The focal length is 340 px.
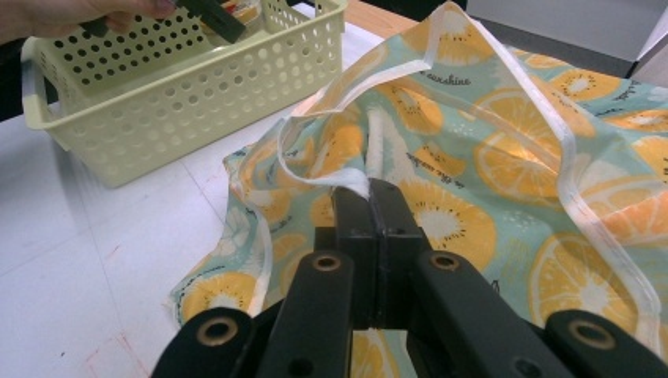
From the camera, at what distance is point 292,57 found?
1.123 ft

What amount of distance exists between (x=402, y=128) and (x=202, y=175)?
21.3 centimetres

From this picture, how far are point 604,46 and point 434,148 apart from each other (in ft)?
5.351

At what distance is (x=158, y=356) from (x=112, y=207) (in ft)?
0.505

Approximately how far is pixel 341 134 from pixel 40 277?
0.876 ft

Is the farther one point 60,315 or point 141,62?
point 141,62

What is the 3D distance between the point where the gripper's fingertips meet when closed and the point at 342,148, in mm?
55

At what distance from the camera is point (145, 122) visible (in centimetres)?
29.4

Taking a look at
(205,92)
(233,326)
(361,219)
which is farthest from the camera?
(205,92)

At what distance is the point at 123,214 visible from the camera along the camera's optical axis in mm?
297

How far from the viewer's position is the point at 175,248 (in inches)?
10.57

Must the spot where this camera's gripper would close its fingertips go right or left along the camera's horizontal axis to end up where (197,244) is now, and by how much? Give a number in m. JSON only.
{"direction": "left", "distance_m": 0.115}

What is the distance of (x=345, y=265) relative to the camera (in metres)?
0.072

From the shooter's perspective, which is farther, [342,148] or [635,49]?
[635,49]

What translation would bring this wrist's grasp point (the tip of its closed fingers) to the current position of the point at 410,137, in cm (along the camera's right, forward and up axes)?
(3.1, 6.7, 3.3)

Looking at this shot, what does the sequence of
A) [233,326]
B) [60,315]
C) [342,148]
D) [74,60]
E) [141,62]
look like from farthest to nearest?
[141,62], [74,60], [60,315], [342,148], [233,326]

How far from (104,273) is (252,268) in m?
0.135

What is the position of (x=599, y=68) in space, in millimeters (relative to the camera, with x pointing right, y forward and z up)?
(1084, 1383, 489)

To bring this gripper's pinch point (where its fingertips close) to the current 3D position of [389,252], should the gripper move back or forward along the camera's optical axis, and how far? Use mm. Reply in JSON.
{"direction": "back", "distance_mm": 31}

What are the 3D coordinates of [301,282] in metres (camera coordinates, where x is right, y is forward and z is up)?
(-0.006, 0.066, -0.018)

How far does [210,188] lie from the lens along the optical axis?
30.7 cm

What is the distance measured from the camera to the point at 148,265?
0.260 m

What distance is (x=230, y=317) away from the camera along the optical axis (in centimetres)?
6.1

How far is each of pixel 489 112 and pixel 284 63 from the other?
8.87 inches

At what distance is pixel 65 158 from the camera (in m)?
0.358

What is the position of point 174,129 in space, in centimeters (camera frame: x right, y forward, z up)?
(-14.6, 31.4, 5.4)

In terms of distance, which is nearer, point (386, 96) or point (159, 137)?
point (386, 96)
